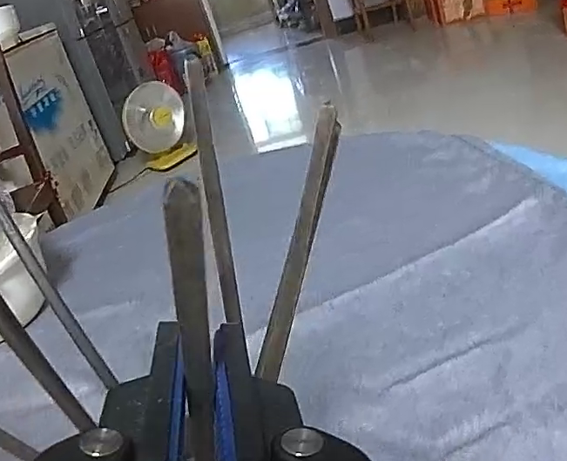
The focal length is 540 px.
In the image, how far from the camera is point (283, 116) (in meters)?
2.988

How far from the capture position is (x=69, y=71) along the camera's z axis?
239.2cm

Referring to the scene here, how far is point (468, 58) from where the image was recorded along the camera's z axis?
297.4 centimetres

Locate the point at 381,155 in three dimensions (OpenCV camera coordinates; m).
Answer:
(0.122, -0.090, 0.648)

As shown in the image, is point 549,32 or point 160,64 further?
point 160,64

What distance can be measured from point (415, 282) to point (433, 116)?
209.8cm

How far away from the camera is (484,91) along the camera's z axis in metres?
2.457

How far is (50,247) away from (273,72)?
350.8 cm

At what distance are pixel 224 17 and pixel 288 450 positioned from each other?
504.4 cm

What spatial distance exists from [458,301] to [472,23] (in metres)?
3.869

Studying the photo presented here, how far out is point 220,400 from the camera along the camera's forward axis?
3.85 inches

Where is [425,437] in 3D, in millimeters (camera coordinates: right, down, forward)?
(87, 122, 294)

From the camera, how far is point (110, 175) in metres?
2.660

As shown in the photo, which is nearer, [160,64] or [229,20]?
[160,64]

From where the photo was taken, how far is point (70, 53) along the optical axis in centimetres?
258.2

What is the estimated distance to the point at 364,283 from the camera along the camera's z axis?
439mm

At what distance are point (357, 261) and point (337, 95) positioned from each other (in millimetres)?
2690

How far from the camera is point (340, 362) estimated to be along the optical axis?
0.369 m

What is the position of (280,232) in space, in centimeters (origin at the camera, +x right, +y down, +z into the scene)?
(-0.3, 0.2, 55.5)

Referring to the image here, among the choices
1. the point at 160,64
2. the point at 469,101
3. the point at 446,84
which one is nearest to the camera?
the point at 469,101

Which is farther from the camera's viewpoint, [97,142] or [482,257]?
[97,142]

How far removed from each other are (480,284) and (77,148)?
223.0 cm

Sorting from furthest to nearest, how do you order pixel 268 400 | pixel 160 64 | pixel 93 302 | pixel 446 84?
pixel 160 64
pixel 446 84
pixel 93 302
pixel 268 400
